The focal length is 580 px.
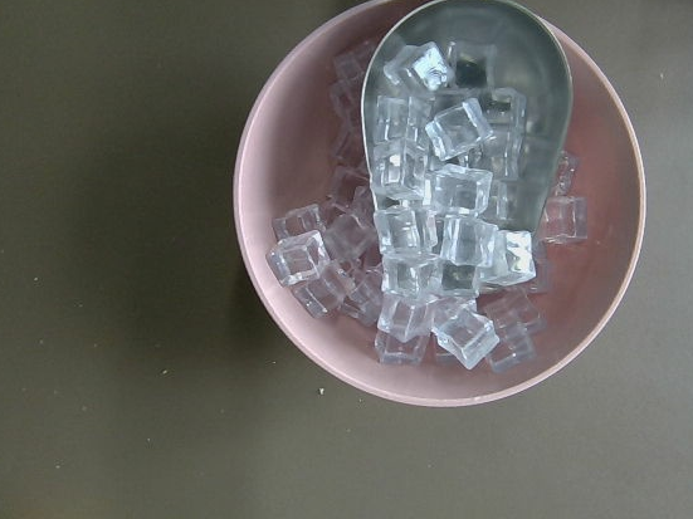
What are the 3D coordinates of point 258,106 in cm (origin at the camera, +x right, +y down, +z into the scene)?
(-3.8, -6.7, 25.3)

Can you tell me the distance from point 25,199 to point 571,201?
12.48 inches

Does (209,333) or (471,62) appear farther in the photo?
(209,333)

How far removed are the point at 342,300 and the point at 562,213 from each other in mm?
130

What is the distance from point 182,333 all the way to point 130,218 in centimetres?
7.7

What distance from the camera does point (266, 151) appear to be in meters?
0.280

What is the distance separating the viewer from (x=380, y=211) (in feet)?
0.903

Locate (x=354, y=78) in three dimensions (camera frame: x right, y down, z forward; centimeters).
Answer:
(0.4, -9.1, 28.9)

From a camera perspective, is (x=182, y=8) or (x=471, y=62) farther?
(x=182, y=8)

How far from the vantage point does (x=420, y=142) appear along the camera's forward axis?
265 mm

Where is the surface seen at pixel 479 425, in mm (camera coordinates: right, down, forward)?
(84, 104, 362)

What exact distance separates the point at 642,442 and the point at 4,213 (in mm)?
419

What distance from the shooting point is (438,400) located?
0.270 m

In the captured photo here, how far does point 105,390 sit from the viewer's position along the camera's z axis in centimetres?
35.5

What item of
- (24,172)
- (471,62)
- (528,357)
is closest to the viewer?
(471,62)

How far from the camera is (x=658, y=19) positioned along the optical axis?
0.361m

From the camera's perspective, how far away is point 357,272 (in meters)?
0.309

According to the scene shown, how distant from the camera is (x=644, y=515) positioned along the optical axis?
36.5cm

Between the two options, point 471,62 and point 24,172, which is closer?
point 471,62

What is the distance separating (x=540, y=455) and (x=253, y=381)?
18.6 cm

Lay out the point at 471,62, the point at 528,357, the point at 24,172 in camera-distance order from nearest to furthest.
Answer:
the point at 471,62 → the point at 528,357 → the point at 24,172

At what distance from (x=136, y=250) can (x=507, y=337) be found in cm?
22.2

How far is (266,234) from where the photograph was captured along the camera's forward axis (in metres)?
0.293
